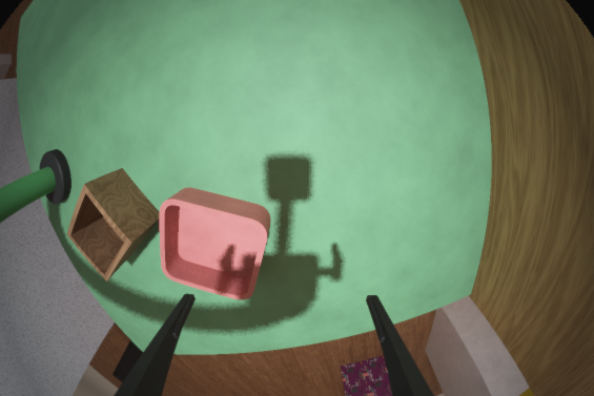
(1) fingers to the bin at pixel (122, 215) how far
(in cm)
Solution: 19.3
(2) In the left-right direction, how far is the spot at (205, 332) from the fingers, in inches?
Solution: left 5.9
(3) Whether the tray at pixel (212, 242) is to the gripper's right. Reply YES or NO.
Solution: NO
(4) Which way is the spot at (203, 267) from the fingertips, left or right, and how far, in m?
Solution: left 0.110
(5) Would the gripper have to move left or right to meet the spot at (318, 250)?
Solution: right
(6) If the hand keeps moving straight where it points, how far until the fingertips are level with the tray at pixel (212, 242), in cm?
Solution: 13.1
